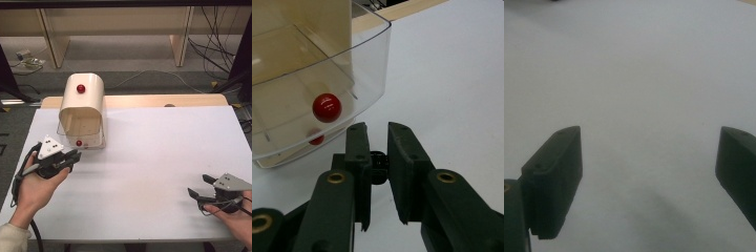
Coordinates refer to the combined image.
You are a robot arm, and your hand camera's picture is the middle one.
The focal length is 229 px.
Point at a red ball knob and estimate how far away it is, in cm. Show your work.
Location: (327, 107)
Opposite edges: (312, 108), (341, 108)
Size in pixels = 341 − 312 = 29 px
True size ≈ 1.7 cm
Distance from the camera = focal length × true size / size in pixels = 229 × 1.7 / 29 = 13.4 cm
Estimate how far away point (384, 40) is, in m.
0.14
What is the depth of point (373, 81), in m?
0.16
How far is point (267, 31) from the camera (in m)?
0.30
